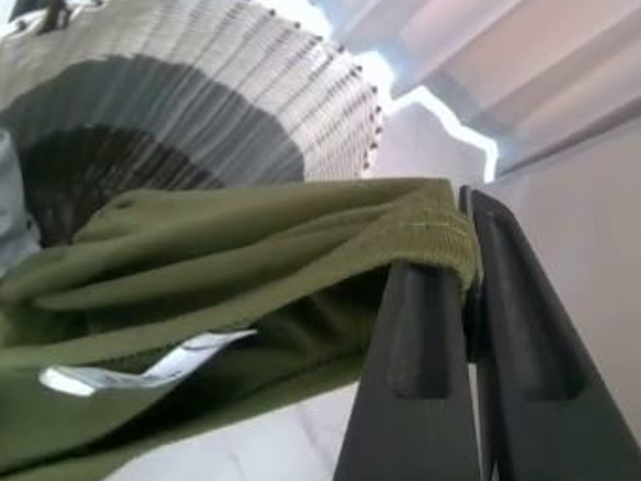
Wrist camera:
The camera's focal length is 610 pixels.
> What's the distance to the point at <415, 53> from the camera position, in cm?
135.7 centimeters.
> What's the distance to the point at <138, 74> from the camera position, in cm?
75.3 centimeters.
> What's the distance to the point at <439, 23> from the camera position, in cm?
129.3 centimeters.
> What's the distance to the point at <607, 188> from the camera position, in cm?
113.2 centimeters.
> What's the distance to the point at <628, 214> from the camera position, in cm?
107.0 centimeters.
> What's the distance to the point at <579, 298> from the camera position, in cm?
107.8 centimeters.
